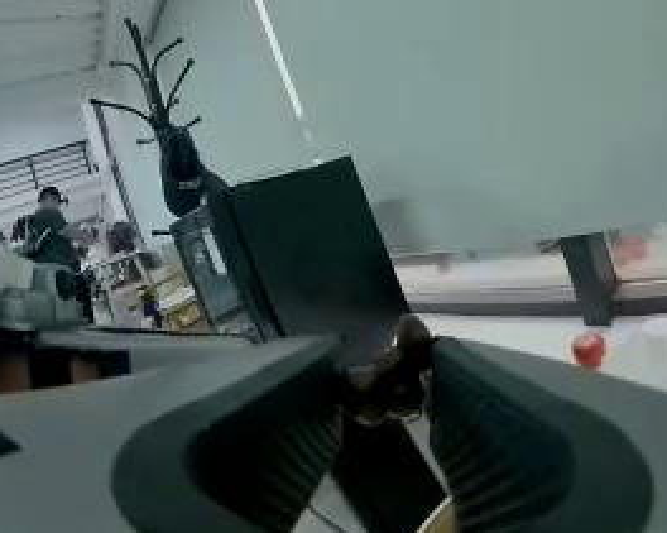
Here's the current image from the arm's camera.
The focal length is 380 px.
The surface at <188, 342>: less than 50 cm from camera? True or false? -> True.
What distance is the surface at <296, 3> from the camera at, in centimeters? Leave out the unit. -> 113.7
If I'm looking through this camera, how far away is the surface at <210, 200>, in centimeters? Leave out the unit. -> 77.7
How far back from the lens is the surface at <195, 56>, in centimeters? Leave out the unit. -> 197.9
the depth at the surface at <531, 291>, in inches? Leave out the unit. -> 44.6
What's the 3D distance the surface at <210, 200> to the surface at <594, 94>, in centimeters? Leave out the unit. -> 81.7
